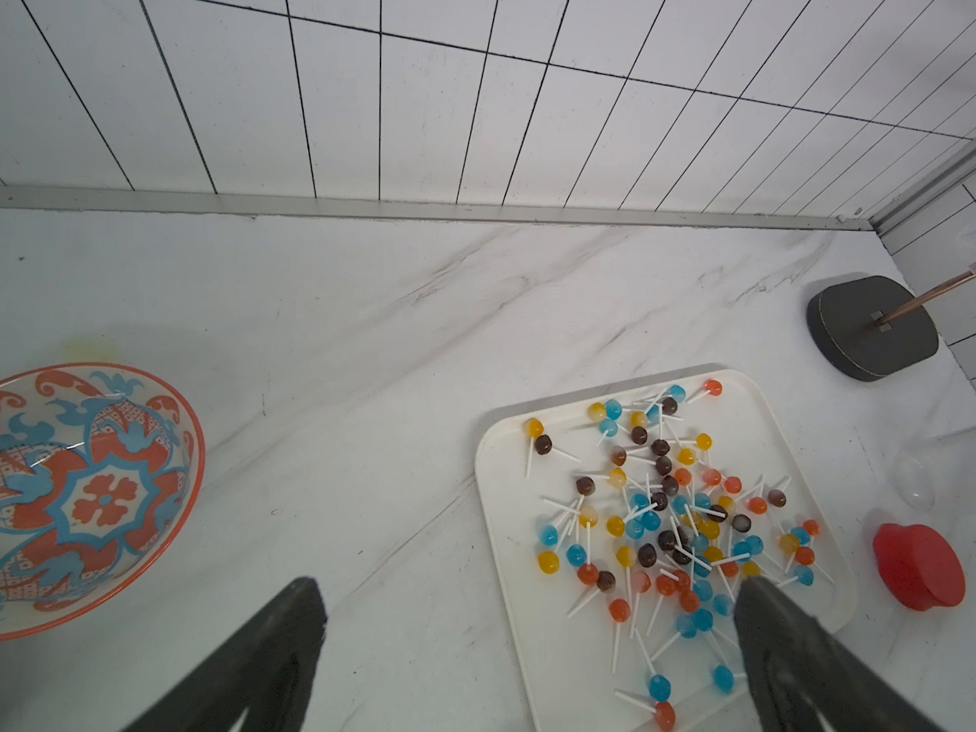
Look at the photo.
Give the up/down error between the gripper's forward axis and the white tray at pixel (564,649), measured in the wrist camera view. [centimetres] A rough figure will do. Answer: Offset is 21 centimetres down.
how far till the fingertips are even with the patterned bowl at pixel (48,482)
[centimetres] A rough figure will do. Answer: 11 centimetres forward.
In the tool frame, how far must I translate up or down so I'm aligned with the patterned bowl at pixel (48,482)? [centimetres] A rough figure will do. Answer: The gripper should go 7 centimetres down.
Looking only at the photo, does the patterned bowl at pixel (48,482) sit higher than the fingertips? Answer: Yes.
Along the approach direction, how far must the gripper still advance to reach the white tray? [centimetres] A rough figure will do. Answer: Still 11 centimetres.
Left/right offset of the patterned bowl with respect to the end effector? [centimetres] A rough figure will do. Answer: 26 centimetres to the left.
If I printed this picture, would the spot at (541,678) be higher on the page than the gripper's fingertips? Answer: No.
